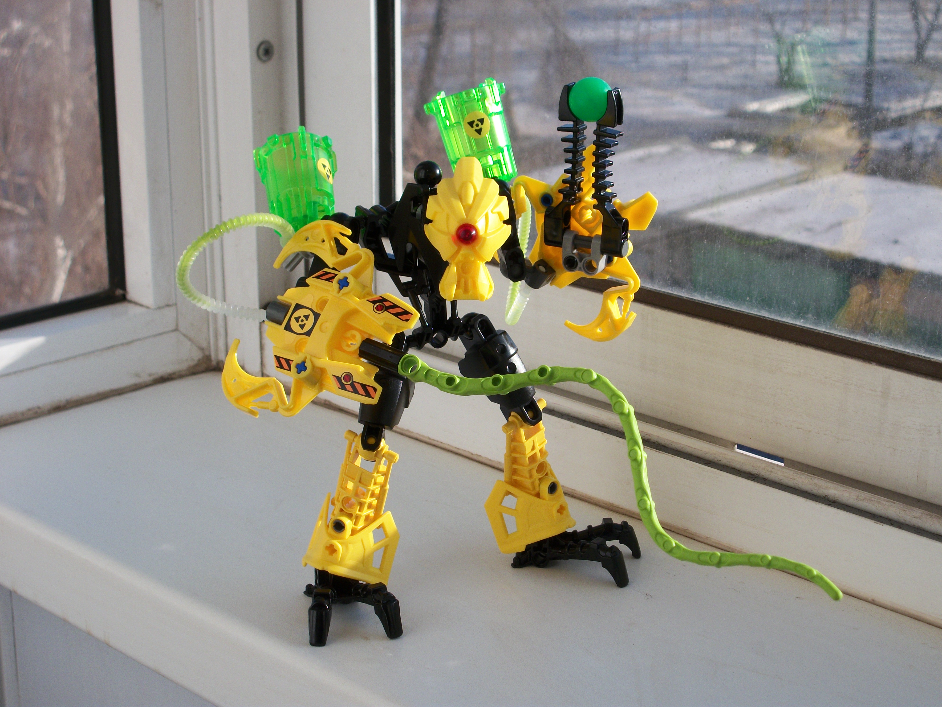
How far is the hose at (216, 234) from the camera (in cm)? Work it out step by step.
Edge pixels: (253, 213), (220, 314)
Real size ≈ 3.9 cm
Size in pixels = sqrt((253 - 220)^2 + (314 - 213)^2) = 106 px
Focal length ≈ 1850 px
Distance from the camera = focal length * real size / size in pixels = 1850 * 3.9 / 106 = 68.1 cm
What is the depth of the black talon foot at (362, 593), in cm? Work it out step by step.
Edge pixels: (308, 609), (399, 609)
Real size ≈ 3.3 cm
Size in pixels = 399 - 308 = 91 px
Distance from the camera = focal length * real size / size in pixels = 1850 * 3.3 / 91 = 67.1 cm
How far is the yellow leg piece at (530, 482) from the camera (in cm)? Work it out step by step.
Edge pixels: (511, 413), (552, 536)
Real size ≈ 4.9 cm
Size in pixels = sqrt((552 - 511)^2 + (536 - 413)^2) = 130 px
Distance from the camera = focal length * real size / size in pixels = 1850 * 4.9 / 130 = 69.7 cm
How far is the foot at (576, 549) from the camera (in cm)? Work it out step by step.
Edge pixels: (512, 559), (628, 581)
Real size ≈ 4.5 cm
Size in pixels = sqrt((628 - 512)^2 + (581 - 559)^2) = 118 px
Distance from the camera = focal length * real size / size in pixels = 1850 * 4.5 / 118 = 70.6 cm
